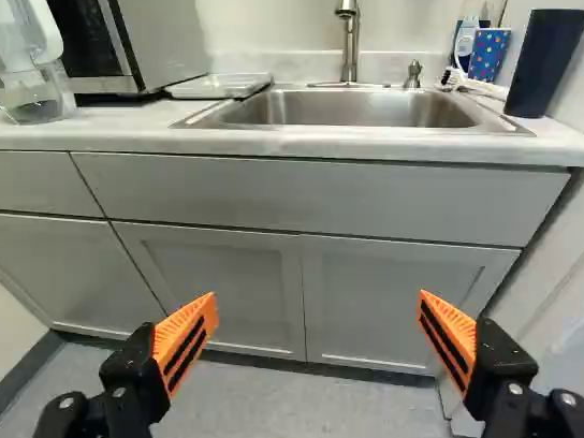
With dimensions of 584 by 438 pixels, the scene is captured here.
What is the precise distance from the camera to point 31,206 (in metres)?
0.65

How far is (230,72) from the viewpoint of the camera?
96.2 centimetres

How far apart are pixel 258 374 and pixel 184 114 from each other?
0.83 meters

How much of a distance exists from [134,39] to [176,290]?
24.49 inches

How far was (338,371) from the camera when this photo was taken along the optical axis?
863 mm

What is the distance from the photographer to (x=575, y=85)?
41.0 cm

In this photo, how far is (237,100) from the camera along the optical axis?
70.1cm

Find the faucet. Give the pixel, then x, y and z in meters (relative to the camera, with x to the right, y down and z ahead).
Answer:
(348, 28), at (0.155, -0.514, 0.723)

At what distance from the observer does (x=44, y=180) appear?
596 millimetres

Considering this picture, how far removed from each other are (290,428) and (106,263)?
71.9cm

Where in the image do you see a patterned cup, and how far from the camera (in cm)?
(487, 55), 65.3 cm

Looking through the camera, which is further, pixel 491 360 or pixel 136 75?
pixel 136 75

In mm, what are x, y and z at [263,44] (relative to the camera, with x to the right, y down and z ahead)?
(-92, -583, 919)

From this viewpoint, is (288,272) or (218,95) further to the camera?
(218,95)

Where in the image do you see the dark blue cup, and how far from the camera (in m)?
[546, 61], 0.413 m

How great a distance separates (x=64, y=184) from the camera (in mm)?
590

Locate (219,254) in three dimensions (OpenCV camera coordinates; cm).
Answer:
(-17.6, 9.0, 63.9)

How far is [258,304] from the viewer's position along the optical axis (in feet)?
2.44

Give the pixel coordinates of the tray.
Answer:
(220,86)

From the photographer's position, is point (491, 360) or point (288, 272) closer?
point (491, 360)

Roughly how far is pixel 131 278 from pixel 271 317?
411 millimetres
